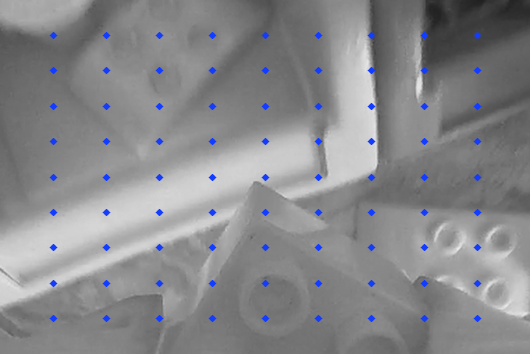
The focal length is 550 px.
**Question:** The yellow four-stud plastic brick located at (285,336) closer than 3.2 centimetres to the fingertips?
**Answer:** Yes.

